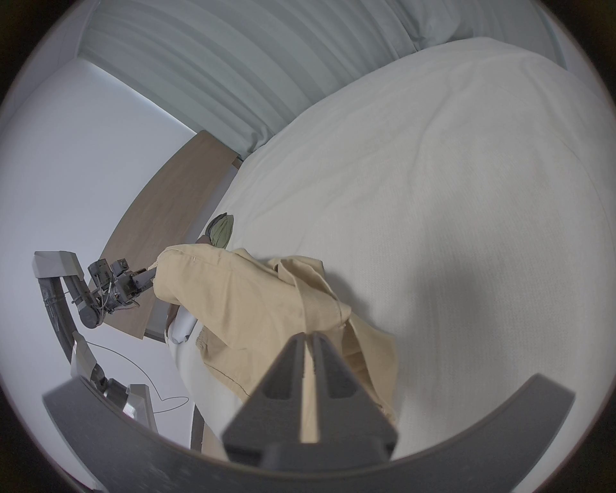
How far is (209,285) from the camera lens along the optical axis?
0.209 meters

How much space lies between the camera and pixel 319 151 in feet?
1.224

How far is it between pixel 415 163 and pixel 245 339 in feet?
0.941

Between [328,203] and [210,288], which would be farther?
[328,203]

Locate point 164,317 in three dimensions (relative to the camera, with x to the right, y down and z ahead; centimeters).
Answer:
(-80.4, 39.5, 71.4)

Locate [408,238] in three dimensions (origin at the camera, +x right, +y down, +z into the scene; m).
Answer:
(0.094, -0.007, 0.141)

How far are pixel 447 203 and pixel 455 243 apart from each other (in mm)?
42

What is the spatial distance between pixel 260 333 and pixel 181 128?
1.672m

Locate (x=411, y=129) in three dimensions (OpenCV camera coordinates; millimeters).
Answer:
(162, -183, 199)

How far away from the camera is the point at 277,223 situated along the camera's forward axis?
0.330m

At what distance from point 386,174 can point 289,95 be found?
1.118m

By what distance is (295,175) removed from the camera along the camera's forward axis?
0.392m

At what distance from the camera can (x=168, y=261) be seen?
23.0cm

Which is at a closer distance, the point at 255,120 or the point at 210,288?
the point at 210,288

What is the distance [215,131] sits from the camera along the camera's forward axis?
1.045m

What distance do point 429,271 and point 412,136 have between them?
0.667 ft

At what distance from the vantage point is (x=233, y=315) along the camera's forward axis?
0.606 ft

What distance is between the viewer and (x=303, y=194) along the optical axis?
0.312 metres

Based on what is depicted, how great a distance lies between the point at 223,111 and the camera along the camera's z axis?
3.053 ft

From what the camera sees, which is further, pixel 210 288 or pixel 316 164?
pixel 316 164

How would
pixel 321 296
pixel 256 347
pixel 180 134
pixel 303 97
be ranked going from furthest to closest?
pixel 180 134, pixel 303 97, pixel 256 347, pixel 321 296

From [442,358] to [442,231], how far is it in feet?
0.334

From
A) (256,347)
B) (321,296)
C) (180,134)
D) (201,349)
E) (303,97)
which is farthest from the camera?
(180,134)
